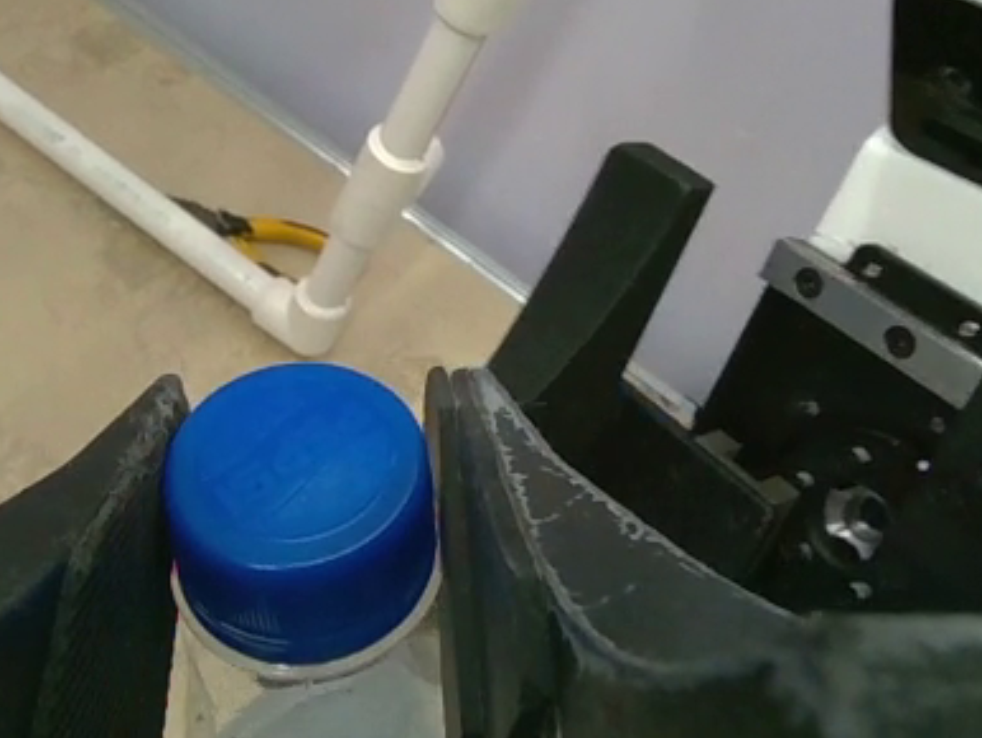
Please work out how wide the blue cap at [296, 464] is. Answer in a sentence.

The blue cap at [296, 464] is approximately 28 mm in width.

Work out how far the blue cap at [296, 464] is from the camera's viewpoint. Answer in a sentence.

The blue cap at [296, 464] sits 118 mm from the camera.

